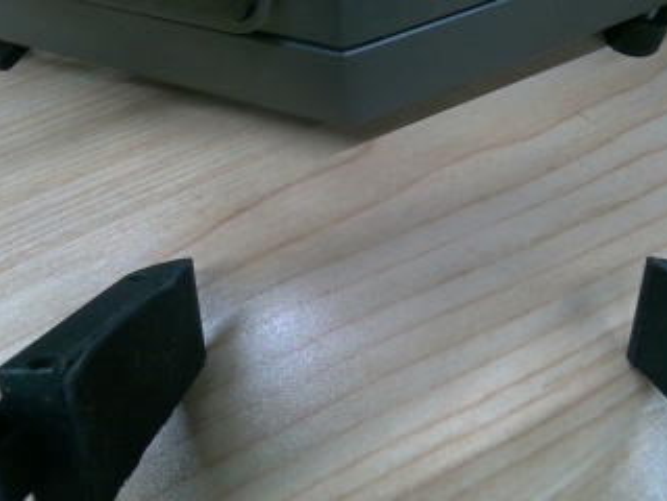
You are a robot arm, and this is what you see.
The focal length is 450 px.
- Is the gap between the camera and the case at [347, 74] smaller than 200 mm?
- yes
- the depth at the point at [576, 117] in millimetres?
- 133 mm
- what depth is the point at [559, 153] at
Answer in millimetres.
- 128 mm
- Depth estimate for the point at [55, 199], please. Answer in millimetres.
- 130 mm
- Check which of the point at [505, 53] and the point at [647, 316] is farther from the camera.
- the point at [505, 53]
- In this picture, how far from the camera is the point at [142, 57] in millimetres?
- 127 mm
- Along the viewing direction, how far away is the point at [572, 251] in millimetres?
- 115 mm
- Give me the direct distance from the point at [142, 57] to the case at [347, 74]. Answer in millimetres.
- 61 mm
